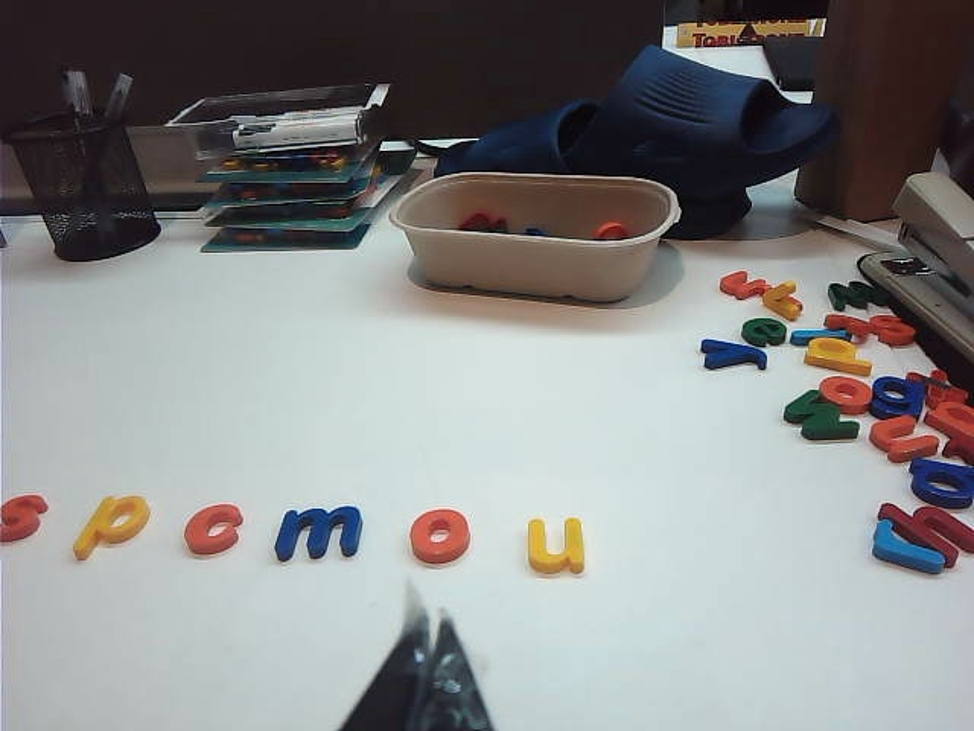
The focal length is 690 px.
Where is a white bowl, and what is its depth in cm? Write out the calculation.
Location: (563, 262)
Edge pixels: (404, 231), (658, 240)
Size in pixels = √((658 - 404)² + (240 - 231)²) = 254 px
Actual size ≈ 15.8 cm
Distance = focal length · actual size / size in pixels = 690 · 15.8 / 254 = 42.9 cm
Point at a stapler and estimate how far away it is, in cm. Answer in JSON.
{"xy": [929, 277], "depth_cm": 41.4}
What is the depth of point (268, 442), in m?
0.347
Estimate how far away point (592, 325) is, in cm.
42.0
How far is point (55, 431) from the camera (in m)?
0.367
